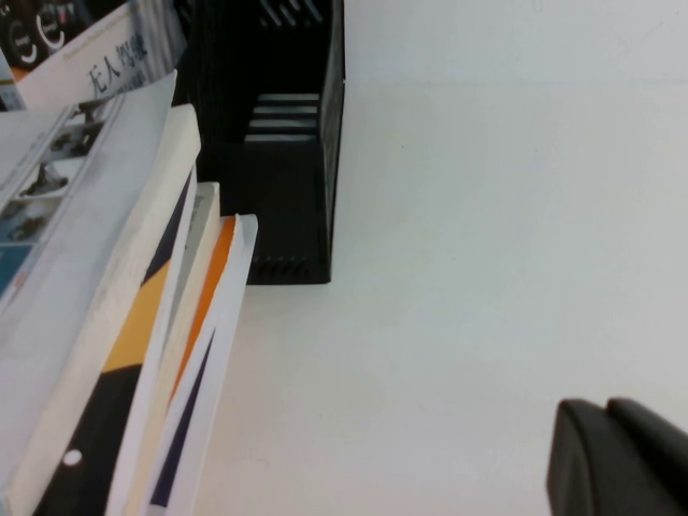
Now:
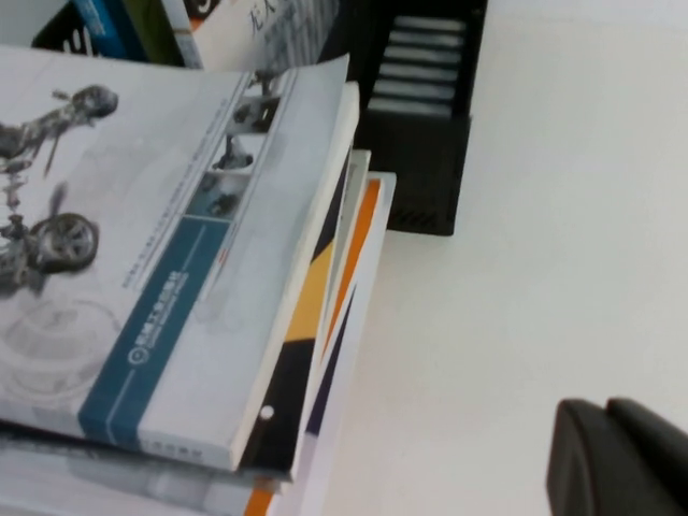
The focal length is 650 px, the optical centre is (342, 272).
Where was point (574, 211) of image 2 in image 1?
[451, 247]
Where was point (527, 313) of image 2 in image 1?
[414, 349]
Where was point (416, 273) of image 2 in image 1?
[292, 323]
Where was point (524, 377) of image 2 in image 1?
[417, 416]
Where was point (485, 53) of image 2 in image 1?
[349, 120]
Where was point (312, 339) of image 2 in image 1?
[138, 364]
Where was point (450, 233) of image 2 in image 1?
[326, 281]
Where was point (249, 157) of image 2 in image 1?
[64, 180]
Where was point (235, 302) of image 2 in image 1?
[30, 325]
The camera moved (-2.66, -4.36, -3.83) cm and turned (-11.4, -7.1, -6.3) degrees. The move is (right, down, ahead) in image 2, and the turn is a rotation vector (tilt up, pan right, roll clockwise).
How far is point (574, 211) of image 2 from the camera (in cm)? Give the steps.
Match in image 1: (451, 247)
Lens distortion: small
With the camera's turn undone = (451, 247) rotated by (11.4, 7.1, 6.3) degrees = (550, 130)
Shift in y = 130 - 211 = -81 px
Pixels from centre = 130 - 272 = -142 px
Depth = (focal length × move down - pixels from centre × move ahead) / shift = (650 × (-4.36) - (-142) × (-3.83)) / (-81) = (-2834 - 543.86) / (-81) = -3377.86 / (-81) = 41.7 cm
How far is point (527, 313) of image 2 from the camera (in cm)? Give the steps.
Match in image 1: (414, 349)
Lens distortion: small
With the camera's turn undone = (414, 349) rotated by (11.4, 7.1, 6.3) degrees = (495, 232)
Shift in y = 232 - 313 = -81 px
Pixels from centre = 232 - 272 = -40 px
Depth = (focal length × move down - pixels from centre × move ahead) / shift = (650 × (-4.36) - (-40) × (-3.83)) / (-81) = (-2834 - 153.2) / (-81) = -2987.2 / (-81) = 36.9 cm
